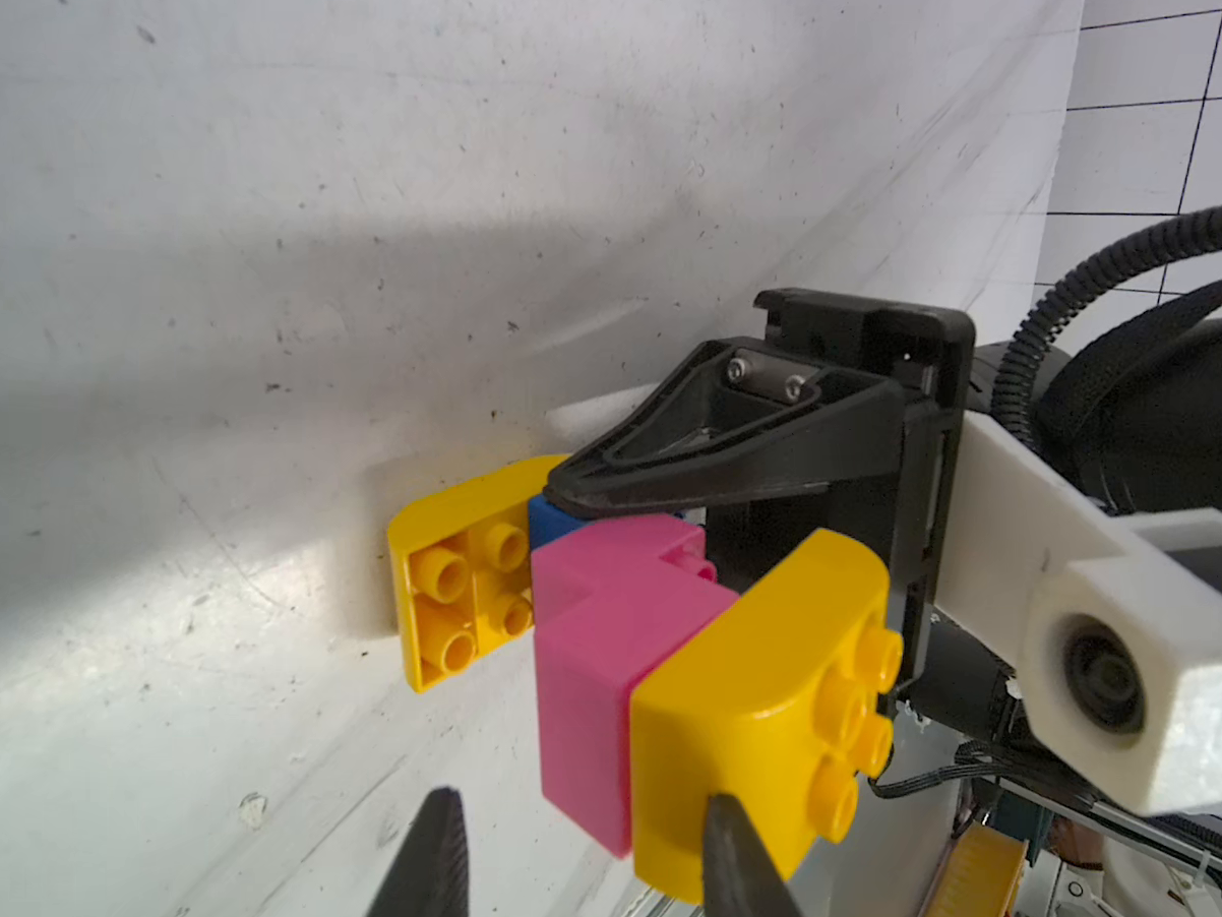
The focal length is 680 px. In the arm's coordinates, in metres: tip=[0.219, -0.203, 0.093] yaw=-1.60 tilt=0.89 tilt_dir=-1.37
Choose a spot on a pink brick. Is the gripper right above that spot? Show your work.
Pink brick: pixel (590, 672)
Spot straight below the gripper: (314, 627)
Offset right in the picture ≈ 0.009 m
Offset up in the picture ≈ 0.015 m (as if seen from straight overhead; perspective puts the point's pixel below the landing spot)
Picture right, in the arm's axes = (cos(yaw), sin(yaw)) = (cos(-1.60), sin(-1.60)) = (-0.029, -1.000)
Picture up, in the arm's axes = (-sin(yaw), cos(yaw)) = (1.000, -0.029)
Move = offset right * picture right + offset up * picture up = 0.009 * (-0.029, -1.000) + 0.015 * (1.000, -0.029) = (0.015, -0.009) m
Target = tip + move = (0.219, -0.203) + (0.015, -0.009) = (0.234, -0.212) m
Distance to move = sqrt(0.015^2 + (-0.009)^2) = 0.017 m
Lined up (within 0.02 m)? 0.017 < 0.02, so yes
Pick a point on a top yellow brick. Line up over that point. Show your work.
Top yellow brick: pixel (757, 723)
Spot straight below the gripper: (314, 627)
Offset right in the picture ≈ 0.014 m
Offset up in the picture ≈ 0.016 m (as if seen from straight overhead; perspective puts the point's pixel below the landing spot)
Picture right, in the arm's axes = (cos(yaw), sin(yaw)) = (cos(-1.60), sin(-1.60)) = (-0.029, -1.000)
Picture up, in the arm's axes = (-sin(yaw), cos(yaw)) = (1.000, -0.029)
Move = offset right * picture right + offset up * picture up = 0.014 * (-0.029, -1.000) + 0.016 * (1.000, -0.029) = (0.016, -0.014) m
Target = tip + move = (0.219, -0.203) + (0.016, -0.014) = (0.235, -0.217) m
Distance to move = sqrt(0.016^2 + (-0.014)^2) = 0.021 m
Already lined up (within 0.02 m)? 0.021 >= 0.02, so no
